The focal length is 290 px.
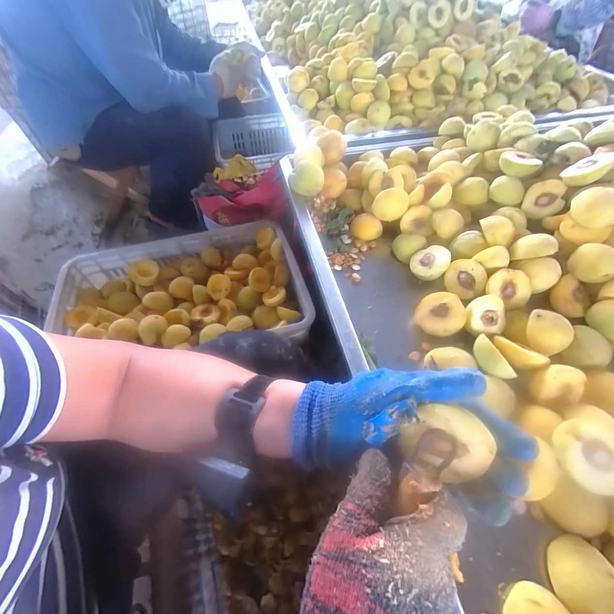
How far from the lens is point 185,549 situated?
43.9 centimetres

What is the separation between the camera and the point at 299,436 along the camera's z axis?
0.734 ft

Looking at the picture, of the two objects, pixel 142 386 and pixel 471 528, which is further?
pixel 471 528

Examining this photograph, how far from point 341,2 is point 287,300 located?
1.185 m

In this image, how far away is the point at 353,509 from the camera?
181mm

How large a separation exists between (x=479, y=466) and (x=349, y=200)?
51.6 centimetres

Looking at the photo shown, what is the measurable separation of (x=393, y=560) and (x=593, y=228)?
1.713ft

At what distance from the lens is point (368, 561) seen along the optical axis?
0.157 m

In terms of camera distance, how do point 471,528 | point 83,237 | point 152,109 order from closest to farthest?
1. point 471,528
2. point 152,109
3. point 83,237

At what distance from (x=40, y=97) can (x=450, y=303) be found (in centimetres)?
110.8

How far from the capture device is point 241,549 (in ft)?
1.835

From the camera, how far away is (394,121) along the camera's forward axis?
0.745 meters

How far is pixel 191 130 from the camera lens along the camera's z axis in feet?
2.707

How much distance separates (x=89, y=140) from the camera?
813 millimetres

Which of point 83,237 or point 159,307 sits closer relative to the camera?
point 159,307

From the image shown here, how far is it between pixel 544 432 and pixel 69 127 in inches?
47.43

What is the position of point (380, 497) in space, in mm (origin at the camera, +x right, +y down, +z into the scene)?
(47, 121, 185)

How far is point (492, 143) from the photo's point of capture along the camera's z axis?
564 mm

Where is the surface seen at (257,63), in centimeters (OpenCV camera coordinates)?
(-15.5, -76.5, 91.2)

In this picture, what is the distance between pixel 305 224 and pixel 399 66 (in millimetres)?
626

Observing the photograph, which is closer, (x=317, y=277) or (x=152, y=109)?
(x=317, y=277)

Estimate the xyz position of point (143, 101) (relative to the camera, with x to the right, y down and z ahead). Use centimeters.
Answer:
(-42.1, -52.9, 74.6)

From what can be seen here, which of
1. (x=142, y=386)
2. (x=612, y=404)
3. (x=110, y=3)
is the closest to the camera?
(x=142, y=386)
